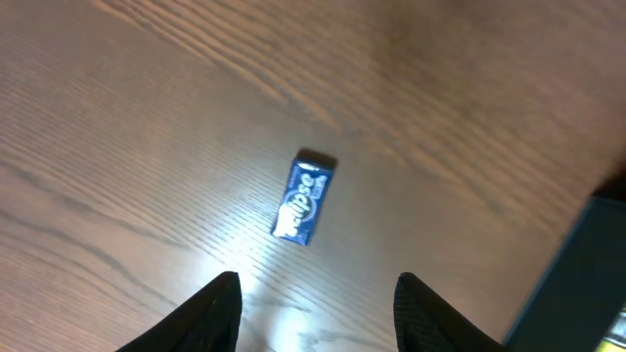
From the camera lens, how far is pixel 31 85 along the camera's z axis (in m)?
0.316

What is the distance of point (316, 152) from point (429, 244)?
0.487ft

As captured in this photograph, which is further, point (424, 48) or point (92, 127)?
point (92, 127)

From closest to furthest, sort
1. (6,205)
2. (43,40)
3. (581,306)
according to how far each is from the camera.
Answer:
(581,306) → (43,40) → (6,205)

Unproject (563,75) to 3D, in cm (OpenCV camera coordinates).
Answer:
(23.0, -9.3, 29.0)

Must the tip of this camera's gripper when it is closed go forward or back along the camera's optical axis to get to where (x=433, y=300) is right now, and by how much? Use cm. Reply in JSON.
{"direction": "back", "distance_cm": 2.2}

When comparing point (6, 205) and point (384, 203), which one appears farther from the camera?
point (6, 205)

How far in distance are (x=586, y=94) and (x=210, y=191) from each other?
37.1 centimetres

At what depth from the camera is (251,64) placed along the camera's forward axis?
0.302 meters

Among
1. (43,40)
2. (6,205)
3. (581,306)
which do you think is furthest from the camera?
(6,205)

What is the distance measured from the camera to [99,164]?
0.326m

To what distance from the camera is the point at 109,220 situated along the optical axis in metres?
0.335

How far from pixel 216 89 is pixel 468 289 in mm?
325

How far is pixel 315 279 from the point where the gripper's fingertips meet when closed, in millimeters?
249

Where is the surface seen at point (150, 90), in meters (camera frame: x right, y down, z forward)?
(-0.163, -0.085, 0.311)

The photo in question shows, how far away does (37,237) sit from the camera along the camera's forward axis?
0.343 m

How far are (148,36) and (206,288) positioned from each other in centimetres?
30.7

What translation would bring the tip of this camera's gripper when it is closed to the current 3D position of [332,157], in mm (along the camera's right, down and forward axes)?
(18, -52, 217)

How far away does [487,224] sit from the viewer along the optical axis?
31.5 cm

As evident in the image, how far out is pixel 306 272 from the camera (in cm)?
33.3

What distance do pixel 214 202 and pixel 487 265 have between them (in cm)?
28.6

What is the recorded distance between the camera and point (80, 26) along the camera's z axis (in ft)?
0.999

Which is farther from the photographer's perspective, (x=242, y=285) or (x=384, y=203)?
(x=242, y=285)

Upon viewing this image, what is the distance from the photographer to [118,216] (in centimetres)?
33.4

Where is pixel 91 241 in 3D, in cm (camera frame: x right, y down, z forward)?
(-24.2, 7.0, 34.0)

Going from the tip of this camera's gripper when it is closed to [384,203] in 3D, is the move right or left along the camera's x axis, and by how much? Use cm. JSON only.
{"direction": "right", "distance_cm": 7.1}

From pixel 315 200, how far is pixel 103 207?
228 mm
